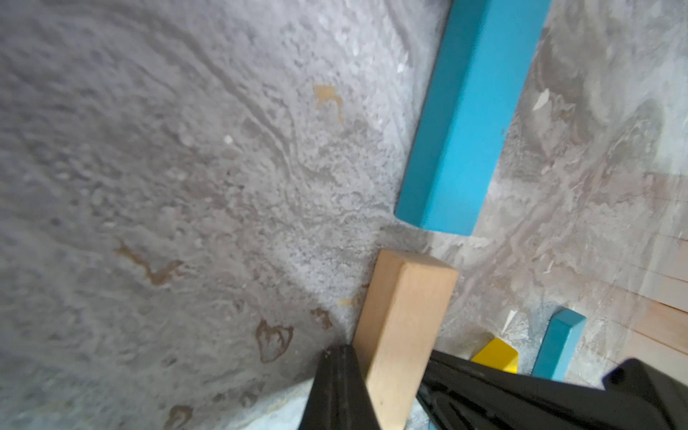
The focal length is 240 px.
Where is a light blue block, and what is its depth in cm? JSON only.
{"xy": [493, 30], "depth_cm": 7.0}
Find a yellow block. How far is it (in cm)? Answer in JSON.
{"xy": [498, 356], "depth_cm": 15.3}
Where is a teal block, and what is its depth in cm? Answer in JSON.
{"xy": [567, 323], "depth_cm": 19.8}
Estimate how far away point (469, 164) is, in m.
0.081
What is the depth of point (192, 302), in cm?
6.6
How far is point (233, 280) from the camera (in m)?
0.069
